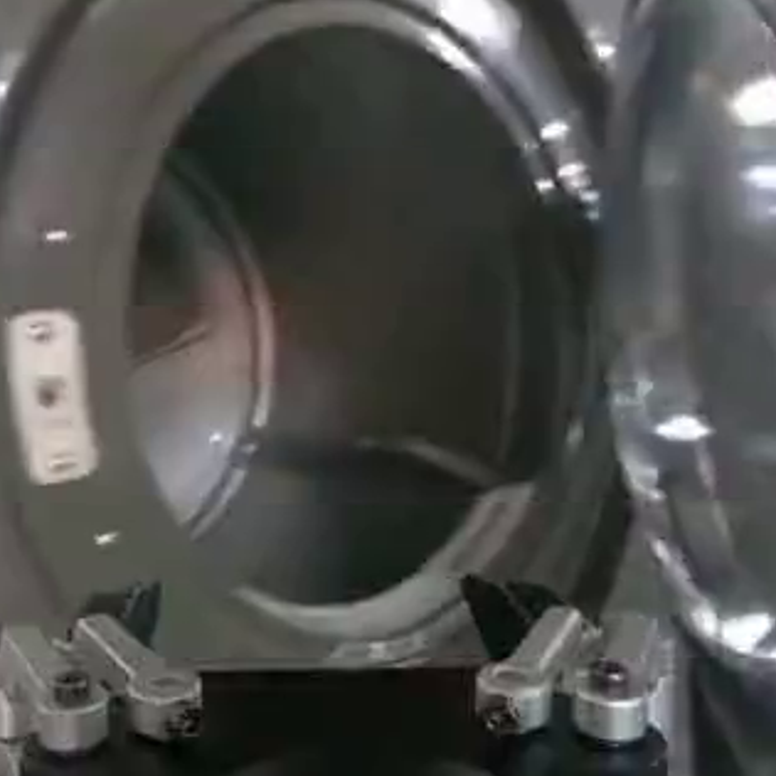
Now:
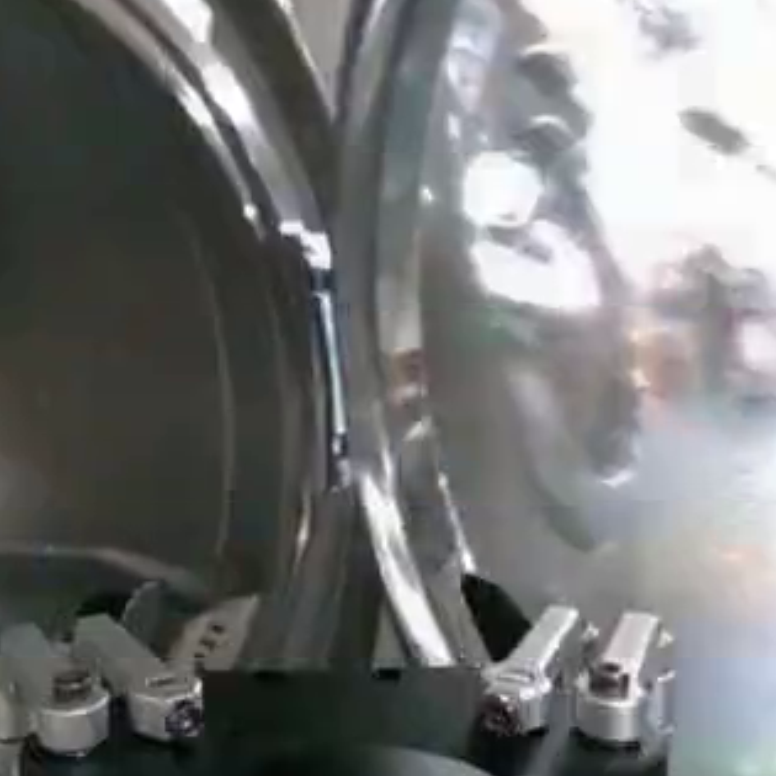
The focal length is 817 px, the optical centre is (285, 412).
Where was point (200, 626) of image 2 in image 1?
[488, 504]
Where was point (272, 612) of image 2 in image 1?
[543, 499]
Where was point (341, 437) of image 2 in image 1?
[606, 362]
